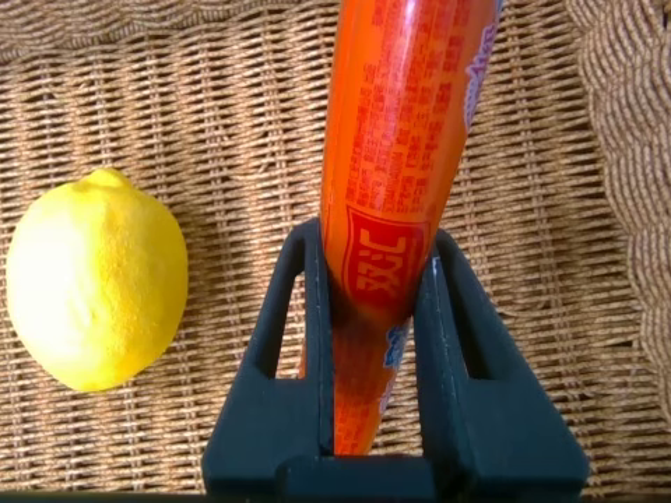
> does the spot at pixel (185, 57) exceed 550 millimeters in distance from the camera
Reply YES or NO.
NO
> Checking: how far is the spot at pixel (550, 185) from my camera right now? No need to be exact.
208 millimeters
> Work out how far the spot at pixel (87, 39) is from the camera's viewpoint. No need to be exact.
225 millimeters
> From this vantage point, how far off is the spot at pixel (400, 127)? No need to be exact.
85 millimeters
